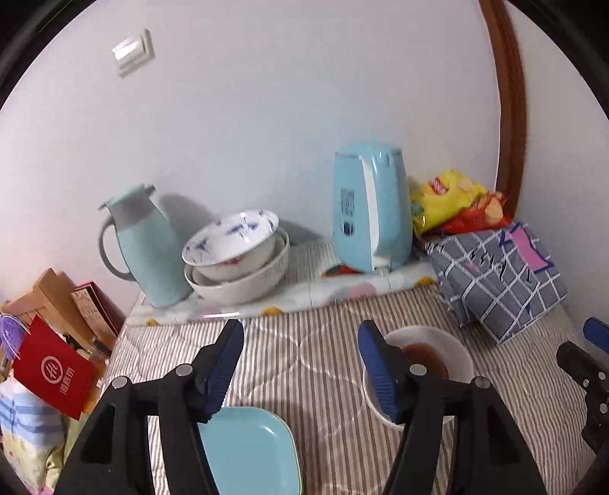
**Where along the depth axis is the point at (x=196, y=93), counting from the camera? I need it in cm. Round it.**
32 centimetres

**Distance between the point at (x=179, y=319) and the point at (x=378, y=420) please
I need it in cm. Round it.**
36 centimetres

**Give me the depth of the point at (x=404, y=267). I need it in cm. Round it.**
36 centimetres

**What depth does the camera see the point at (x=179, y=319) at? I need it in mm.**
374 millimetres

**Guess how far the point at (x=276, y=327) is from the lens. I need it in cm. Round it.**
35 centimetres

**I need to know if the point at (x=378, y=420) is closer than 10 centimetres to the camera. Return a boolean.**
false

